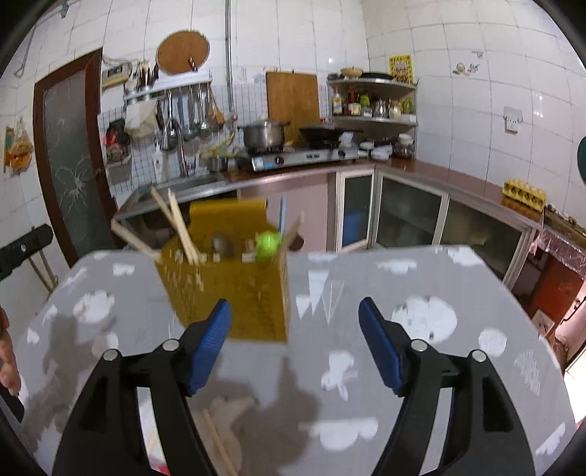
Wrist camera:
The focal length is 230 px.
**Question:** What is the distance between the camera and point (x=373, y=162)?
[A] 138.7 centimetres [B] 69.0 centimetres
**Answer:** A

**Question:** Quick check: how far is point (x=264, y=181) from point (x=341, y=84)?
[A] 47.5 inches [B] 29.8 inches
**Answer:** A

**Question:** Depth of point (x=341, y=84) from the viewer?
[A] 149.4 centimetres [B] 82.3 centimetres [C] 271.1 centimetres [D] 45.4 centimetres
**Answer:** A

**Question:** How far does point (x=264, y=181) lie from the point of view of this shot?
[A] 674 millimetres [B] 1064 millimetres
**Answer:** B

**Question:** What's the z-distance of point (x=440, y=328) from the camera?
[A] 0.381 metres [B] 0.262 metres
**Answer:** B

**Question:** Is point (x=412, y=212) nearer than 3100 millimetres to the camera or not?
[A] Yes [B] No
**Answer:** A

